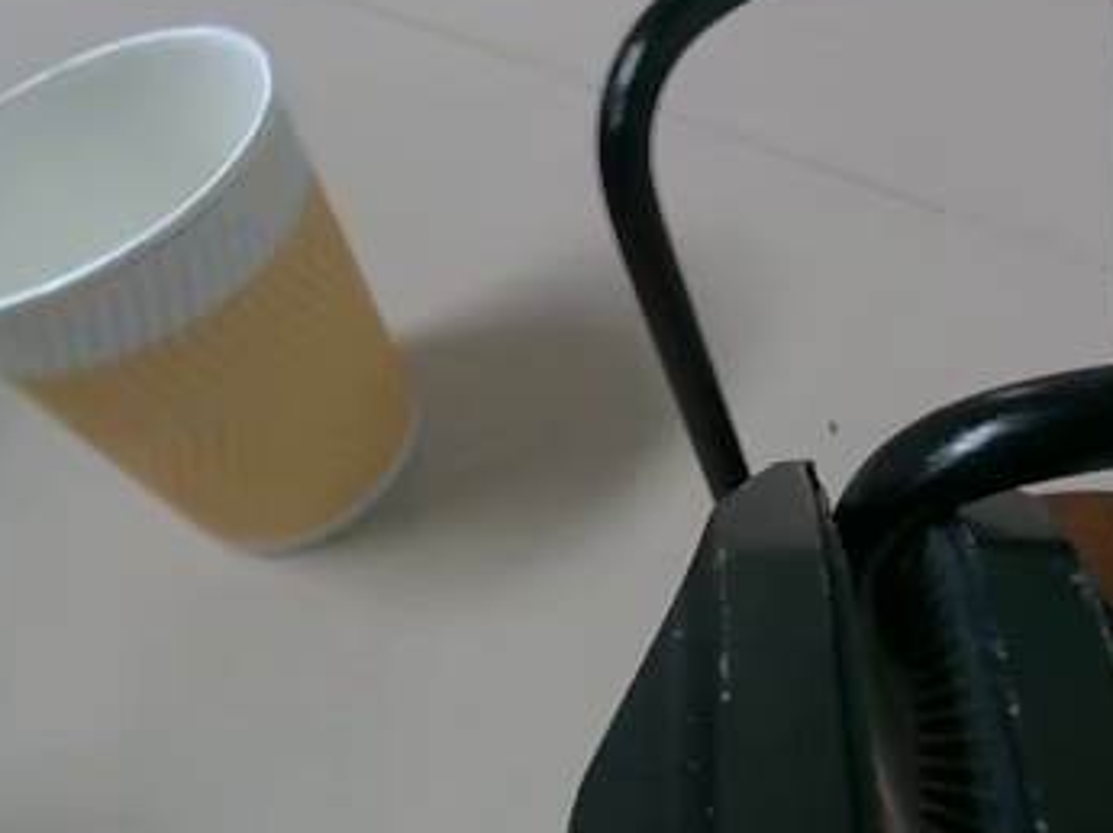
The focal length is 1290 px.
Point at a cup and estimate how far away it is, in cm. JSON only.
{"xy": [262, 369], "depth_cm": 23.8}
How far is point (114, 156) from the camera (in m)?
0.257
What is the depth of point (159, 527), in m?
0.287
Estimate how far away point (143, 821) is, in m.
0.237
